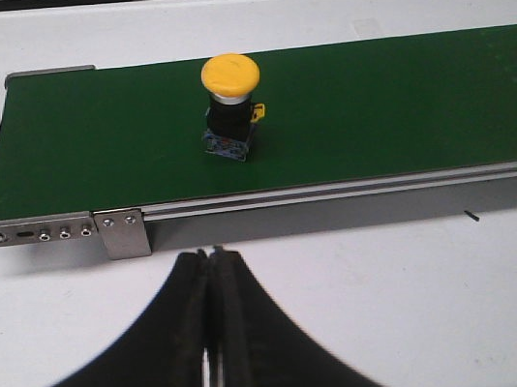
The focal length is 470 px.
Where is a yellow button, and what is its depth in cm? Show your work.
Pixel: (229, 74)
Edge pixels: (201, 74), (258, 74)
Size in the image = 258 - 201 = 57 px
Physical size ≈ 3.7 cm
Distance from the camera = focal length × physical size / size in the image = 470 × 3.7 / 57 = 30.5 cm
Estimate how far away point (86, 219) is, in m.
0.333
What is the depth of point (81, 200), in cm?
33.9
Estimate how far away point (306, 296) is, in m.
0.365
